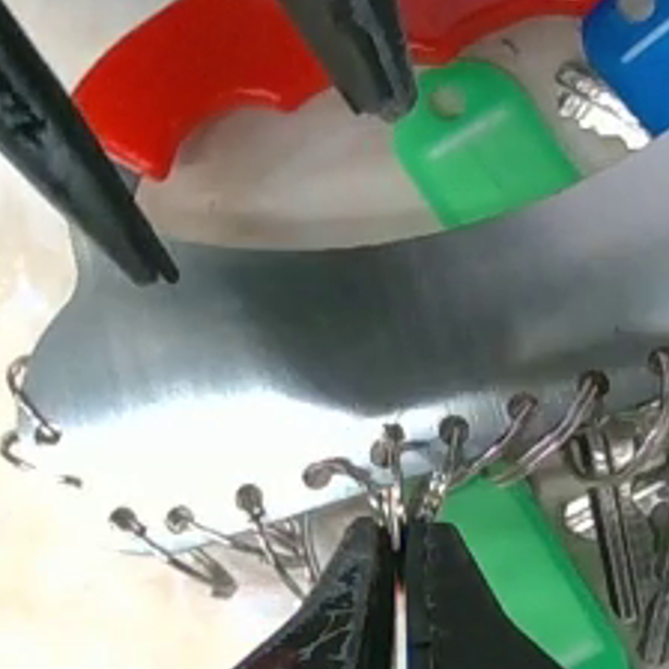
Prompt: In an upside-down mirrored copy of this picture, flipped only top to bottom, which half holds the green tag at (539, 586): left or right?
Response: right

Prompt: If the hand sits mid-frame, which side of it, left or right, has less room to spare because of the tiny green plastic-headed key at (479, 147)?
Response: right

